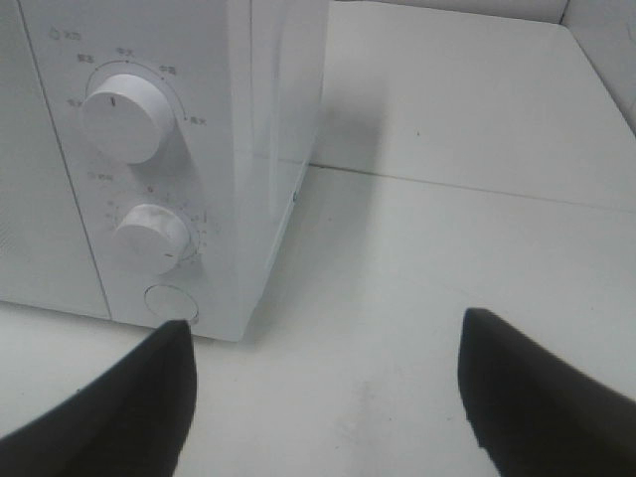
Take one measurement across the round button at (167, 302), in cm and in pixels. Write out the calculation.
Physical size ≈ 3.4 cm
Edge pixels: (144, 300), (197, 306)
Size in pixels = √((197 − 144)² + (306 − 300)²) = 53 px
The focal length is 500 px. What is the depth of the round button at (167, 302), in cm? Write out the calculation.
Depth = focal length × physical size / size in pixels = 500 × 3.4 / 53 = 32.1 cm
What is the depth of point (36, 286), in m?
0.33
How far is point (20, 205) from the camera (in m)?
0.28
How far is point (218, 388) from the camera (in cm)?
32.5
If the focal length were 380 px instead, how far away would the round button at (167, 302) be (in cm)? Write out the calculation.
Depth = focal length × physical size / size in pixels = 380 × 3.4 / 53 = 24.4 cm
